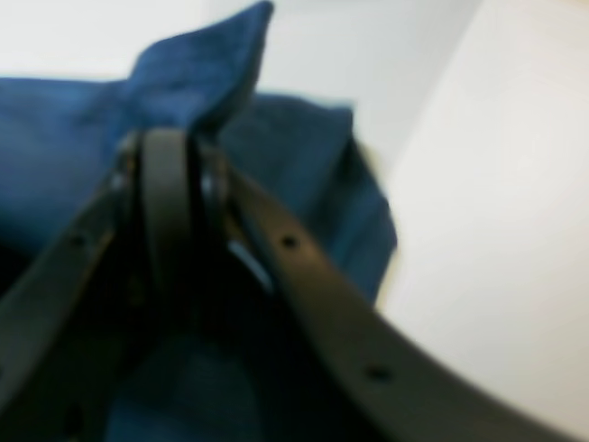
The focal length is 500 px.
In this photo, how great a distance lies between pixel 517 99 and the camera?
1.040 ft

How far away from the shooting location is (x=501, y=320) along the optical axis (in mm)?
265

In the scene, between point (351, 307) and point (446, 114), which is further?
point (446, 114)

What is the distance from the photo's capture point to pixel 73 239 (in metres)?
0.079

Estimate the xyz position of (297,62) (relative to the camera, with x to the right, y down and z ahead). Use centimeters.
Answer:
(0.0, -8.6, 27.1)

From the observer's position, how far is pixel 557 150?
315mm

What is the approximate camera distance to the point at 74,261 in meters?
0.074

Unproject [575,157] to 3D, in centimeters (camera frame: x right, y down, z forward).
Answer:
(15.4, -3.7, 31.8)

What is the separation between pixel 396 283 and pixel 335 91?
10.5cm

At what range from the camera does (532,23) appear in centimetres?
34.1

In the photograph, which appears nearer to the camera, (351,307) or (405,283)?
(351,307)

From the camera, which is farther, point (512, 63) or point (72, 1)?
point (512, 63)

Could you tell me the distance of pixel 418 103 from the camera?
291mm

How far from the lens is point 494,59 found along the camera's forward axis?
32.1 centimetres

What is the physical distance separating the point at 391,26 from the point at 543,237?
141mm

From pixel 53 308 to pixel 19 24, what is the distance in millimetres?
220

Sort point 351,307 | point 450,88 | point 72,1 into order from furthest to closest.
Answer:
1. point 450,88
2. point 72,1
3. point 351,307

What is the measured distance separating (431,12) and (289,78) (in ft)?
0.355

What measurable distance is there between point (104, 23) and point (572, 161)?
0.269 meters

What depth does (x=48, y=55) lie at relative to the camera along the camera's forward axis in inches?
8.75

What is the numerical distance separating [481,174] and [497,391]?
109 mm

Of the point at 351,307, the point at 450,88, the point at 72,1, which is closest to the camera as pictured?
the point at 351,307

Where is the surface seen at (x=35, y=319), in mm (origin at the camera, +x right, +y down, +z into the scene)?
(-34, 13, 61)
